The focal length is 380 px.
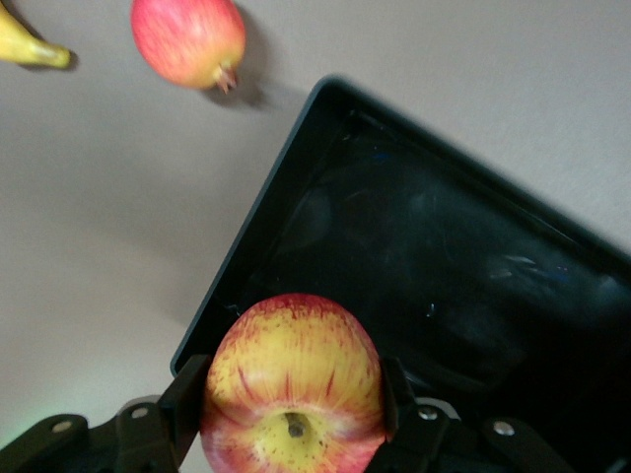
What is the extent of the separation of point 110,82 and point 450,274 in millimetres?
343

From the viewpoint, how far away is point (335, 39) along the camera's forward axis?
0.987ft

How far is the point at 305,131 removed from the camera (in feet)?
0.782

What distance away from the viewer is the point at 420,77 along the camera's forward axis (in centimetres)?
30.1

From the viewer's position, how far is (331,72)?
0.307 metres

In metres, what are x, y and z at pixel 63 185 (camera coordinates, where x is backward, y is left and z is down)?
(-0.364, 0.245, -0.053)

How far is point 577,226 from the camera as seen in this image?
0.792ft

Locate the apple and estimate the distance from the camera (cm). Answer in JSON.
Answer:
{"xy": [292, 385], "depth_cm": 12.3}

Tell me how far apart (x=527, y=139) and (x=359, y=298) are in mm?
193

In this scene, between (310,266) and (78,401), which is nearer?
(310,266)

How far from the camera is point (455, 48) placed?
29.2 centimetres

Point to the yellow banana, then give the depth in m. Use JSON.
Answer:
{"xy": [28, 44], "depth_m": 0.313}

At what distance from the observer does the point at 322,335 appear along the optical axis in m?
0.135

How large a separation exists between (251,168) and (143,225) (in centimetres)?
12.3

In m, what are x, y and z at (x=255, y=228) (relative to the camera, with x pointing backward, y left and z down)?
(-0.268, 0.044, -0.009)

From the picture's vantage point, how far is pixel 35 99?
0.345 m

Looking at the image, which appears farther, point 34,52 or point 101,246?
point 101,246

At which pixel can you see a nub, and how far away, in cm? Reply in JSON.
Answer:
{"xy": [227, 78], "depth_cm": 27.7}

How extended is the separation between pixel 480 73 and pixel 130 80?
291 millimetres

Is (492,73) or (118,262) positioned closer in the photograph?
(492,73)
